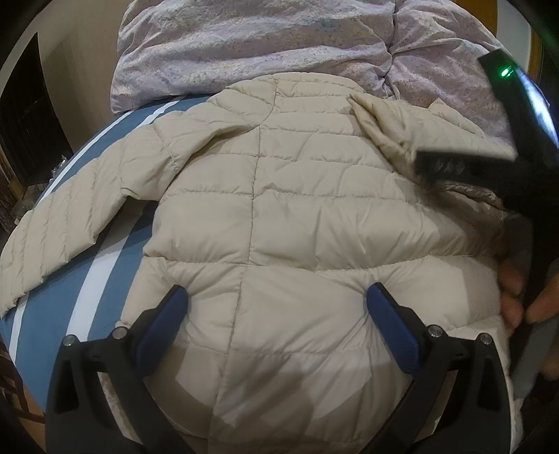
Tell me the distance from the viewpoint to the spot at pixel x=431, y=258. Report lengths in centimetres. Tell me briefly. -> Close to 9.8 cm.
How long would a straight line from the spot at pixel x=357, y=262 to the spot at pixel x=431, y=258 be? Report lengths in centimetres. Tell me briefly. -> Looks like 4.7 cm.
Depth reading at the lilac duvet at pixel x=244, y=45? Report lengths in centimetres. Tell me briefly. -> Close to 27.8 cm.
Range to the spot at pixel x=388, y=95? Report lengths in centimetres. Answer in a sentence. -> The spot at pixel x=388, y=95 sits about 31.3 cm away.
Estimate how far from the lens the spot at pixel x=385, y=226 is. Report lengths in centimetres. Tell me briefly. -> About 10.7 cm.
The spot at pixel x=453, y=278 vs the spot at pixel x=100, y=175: is the first one farther from the camera? Answer yes or no. -> no
Please estimate how far the lilac duvet at pixel x=244, y=45 lies from the spot at pixel x=388, y=95. Report lengths in centimetres. Tell me briefly. -> Around 28.3 cm.
Would you say the spot at pixel x=357, y=262 is behind the spot at pixel x=182, y=158, depth-wise, from the camera's view? Answer yes or no. -> no
